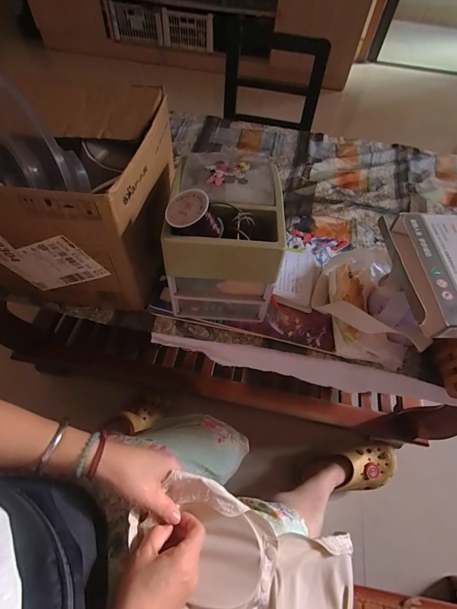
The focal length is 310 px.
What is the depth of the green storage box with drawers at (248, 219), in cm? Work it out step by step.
Edges: (222, 152), (222, 320)
Actual size ≈ 22.9 cm
Size in the image = 320 - 152 = 168 px
Depth = focal length * actual size / size in the image = 310 * 22.9 / 168 = 42.3 cm
